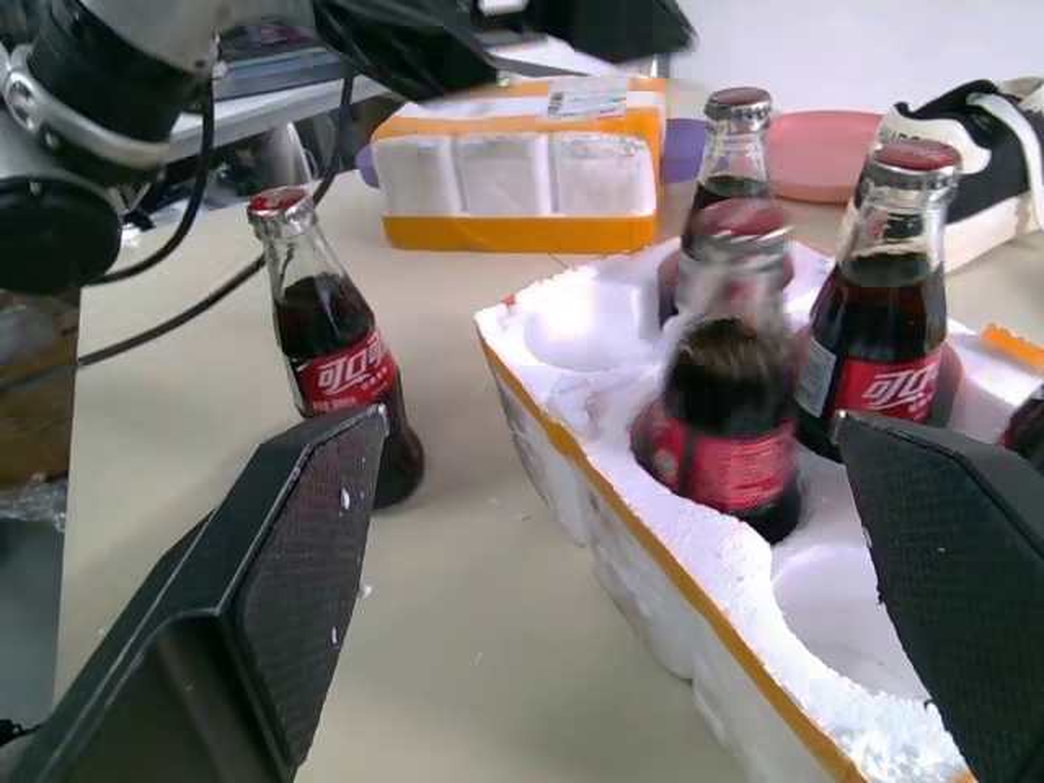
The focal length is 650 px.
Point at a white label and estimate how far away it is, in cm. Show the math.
Location: (813, 382)
Endpoints: (806, 410), (823, 348)
Size in pixels = sqrt((823 - 806)**2 + (410 - 348)**2) = 64 px
True size ~ 2.7 cm
Depth = focal length * true size / size in pixels = 650 * 2.7 / 64 = 27.4 cm
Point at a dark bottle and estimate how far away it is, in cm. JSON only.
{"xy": [712, 439], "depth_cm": 22.2}
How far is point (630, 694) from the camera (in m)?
0.26
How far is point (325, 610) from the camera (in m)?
0.07
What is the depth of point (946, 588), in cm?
7.3
